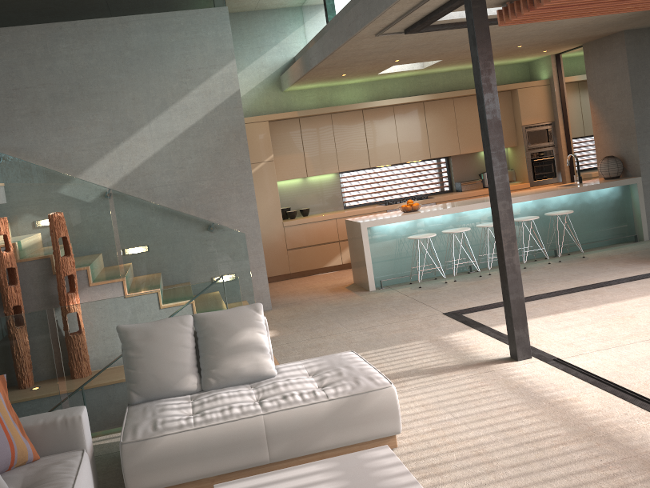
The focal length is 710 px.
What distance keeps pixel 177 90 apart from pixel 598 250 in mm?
6038

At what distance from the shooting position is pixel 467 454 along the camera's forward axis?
4063 millimetres

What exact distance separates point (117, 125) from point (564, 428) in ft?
20.2

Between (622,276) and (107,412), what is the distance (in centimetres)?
570

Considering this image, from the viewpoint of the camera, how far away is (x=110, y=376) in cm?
518

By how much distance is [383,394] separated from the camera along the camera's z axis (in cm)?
417

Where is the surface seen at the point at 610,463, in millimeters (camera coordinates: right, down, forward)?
(1464, 1122, 3729)

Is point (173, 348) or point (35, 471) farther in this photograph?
point (173, 348)

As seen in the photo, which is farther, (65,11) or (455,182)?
(455,182)

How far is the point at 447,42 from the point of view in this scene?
8.43 m

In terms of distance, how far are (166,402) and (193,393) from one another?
7.7 inches

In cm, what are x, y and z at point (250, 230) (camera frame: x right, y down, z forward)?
(-92, -18, 877)

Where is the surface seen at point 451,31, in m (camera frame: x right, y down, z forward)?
(1.38, -2.33, 7.62)

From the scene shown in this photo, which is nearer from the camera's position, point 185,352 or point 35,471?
point 35,471

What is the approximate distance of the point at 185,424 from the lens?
4.00m

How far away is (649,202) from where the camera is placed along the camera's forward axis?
32.7 ft

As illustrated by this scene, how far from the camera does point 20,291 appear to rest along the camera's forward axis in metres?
6.77

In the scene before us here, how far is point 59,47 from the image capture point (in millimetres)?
8103

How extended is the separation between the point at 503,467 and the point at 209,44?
20.7 ft

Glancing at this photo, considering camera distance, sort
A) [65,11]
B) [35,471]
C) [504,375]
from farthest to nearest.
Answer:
[65,11] > [504,375] > [35,471]

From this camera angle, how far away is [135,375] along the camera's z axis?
4.49m

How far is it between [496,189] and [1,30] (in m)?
6.00

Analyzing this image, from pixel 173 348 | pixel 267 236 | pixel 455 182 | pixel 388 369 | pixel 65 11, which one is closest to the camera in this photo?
pixel 173 348
